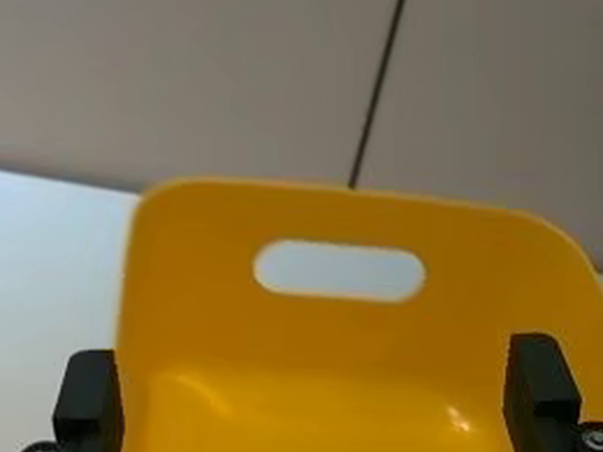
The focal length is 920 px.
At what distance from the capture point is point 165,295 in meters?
0.422

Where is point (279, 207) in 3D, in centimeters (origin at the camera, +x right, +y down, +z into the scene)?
(-1.0, -0.8, 39.6)

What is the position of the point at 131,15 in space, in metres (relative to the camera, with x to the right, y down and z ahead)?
(-0.094, -0.117, 0.504)

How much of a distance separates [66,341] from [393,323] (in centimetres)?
16.7

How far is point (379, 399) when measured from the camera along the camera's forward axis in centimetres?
47.1

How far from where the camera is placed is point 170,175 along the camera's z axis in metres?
0.572

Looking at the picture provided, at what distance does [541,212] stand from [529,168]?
0.037 m

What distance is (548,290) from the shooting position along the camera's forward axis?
1.382ft

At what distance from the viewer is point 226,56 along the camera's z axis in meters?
0.520

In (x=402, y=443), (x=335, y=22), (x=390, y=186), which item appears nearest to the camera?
(x=402, y=443)

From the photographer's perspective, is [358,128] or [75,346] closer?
[75,346]

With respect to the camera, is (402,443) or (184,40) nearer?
(402,443)

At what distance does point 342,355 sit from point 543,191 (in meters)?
0.198

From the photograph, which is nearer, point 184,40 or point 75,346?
point 75,346

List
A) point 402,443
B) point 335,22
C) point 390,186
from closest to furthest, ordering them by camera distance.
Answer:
point 402,443 → point 335,22 → point 390,186

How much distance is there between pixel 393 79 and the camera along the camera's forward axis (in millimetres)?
530

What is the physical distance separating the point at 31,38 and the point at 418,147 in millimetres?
236

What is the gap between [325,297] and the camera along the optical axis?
435mm

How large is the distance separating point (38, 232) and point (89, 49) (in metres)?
0.109

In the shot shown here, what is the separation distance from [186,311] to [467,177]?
0.733ft

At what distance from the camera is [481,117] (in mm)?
545

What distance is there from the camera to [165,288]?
0.418m

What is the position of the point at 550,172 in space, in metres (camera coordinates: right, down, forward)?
(0.154, -0.033, 0.569)
